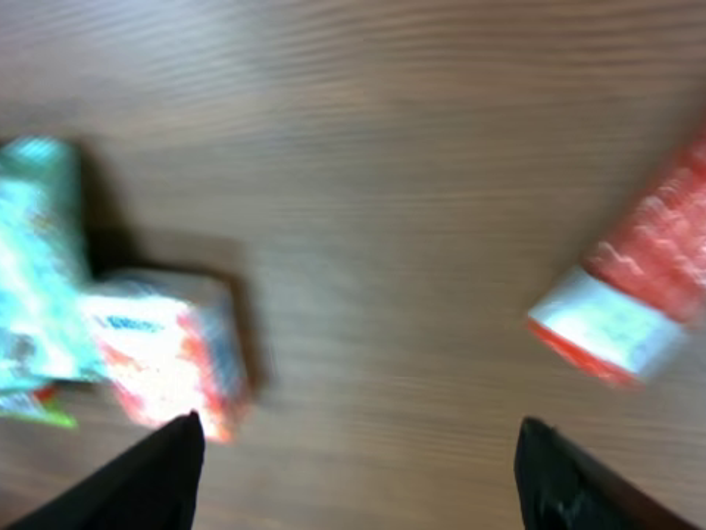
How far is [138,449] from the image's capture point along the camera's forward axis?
0.075m

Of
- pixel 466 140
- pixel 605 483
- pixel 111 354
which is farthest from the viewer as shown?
pixel 111 354

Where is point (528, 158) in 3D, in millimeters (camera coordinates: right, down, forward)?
(51, -31, 136)

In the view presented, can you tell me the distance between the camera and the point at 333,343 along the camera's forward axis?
0.639 ft

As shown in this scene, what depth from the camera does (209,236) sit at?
0.186 m

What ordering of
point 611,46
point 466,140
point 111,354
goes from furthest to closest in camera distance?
point 111,354 → point 466,140 → point 611,46

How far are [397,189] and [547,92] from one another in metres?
0.051

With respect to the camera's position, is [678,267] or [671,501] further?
[671,501]

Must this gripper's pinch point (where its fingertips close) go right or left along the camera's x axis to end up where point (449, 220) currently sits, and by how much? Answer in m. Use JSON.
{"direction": "right", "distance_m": 0.030}

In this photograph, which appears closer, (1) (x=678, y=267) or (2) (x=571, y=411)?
(1) (x=678, y=267)

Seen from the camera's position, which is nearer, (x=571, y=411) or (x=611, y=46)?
(x=611, y=46)

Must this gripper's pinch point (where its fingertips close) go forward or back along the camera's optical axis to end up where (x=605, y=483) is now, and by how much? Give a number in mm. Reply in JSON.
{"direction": "back", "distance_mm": 29}

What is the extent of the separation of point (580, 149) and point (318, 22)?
0.082 meters

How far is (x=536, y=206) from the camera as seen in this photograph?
14.2cm

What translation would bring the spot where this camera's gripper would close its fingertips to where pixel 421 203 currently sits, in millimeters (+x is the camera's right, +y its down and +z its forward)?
(21, -54, 58)

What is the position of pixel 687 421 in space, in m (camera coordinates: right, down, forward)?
(0.116, 0.054, 0.162)

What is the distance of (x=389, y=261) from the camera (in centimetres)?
16.7

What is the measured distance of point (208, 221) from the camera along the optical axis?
0.601ft

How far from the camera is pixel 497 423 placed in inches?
7.44

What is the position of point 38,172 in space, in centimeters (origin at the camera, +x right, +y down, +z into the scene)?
(-12.1, -3.5, 18.3)

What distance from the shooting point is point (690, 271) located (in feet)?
0.428

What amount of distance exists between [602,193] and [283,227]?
0.342 ft

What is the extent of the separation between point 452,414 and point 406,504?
2.74 inches

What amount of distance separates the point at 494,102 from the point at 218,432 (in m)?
0.174

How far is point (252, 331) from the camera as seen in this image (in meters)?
0.206

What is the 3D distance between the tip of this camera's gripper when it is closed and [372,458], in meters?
0.140

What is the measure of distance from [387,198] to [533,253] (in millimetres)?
49
